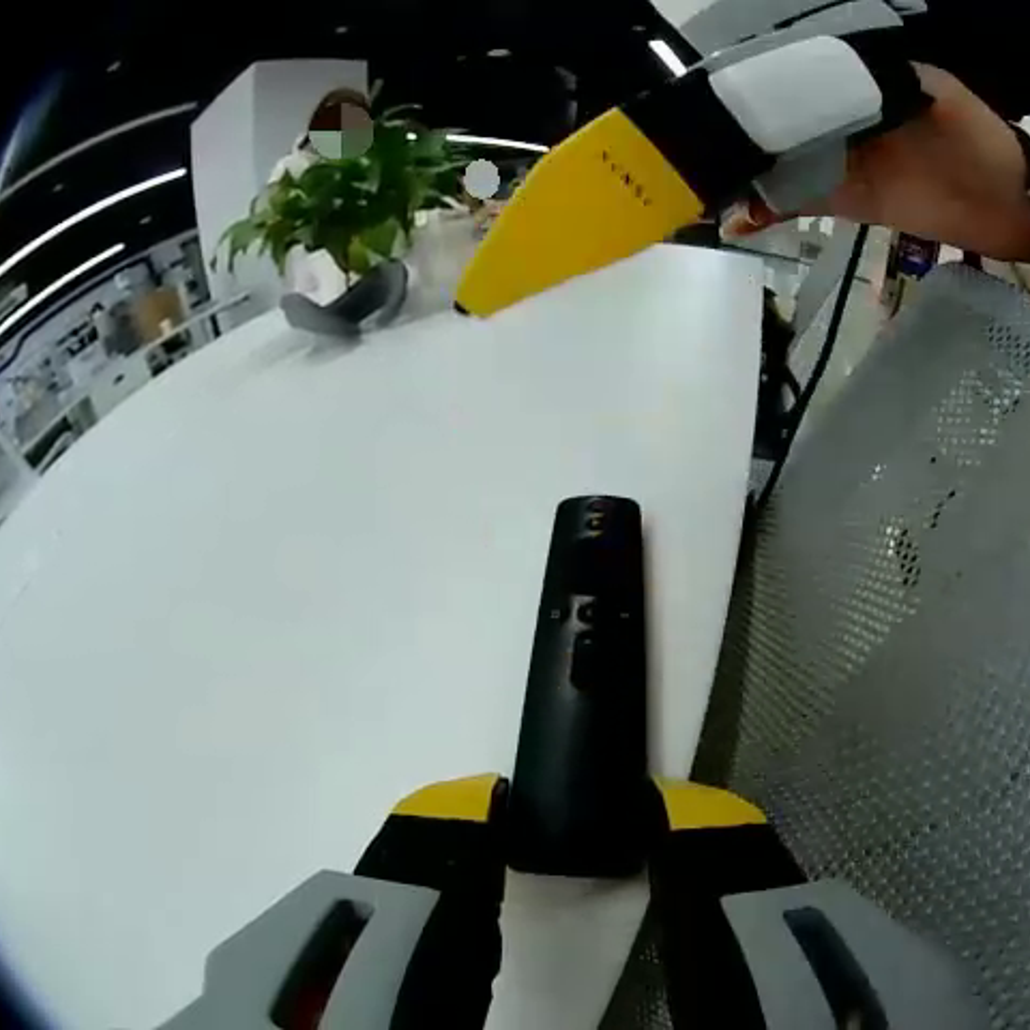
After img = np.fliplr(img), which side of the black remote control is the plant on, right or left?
Right.
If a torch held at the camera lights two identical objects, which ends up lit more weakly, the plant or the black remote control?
The plant.
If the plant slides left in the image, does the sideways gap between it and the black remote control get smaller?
No.
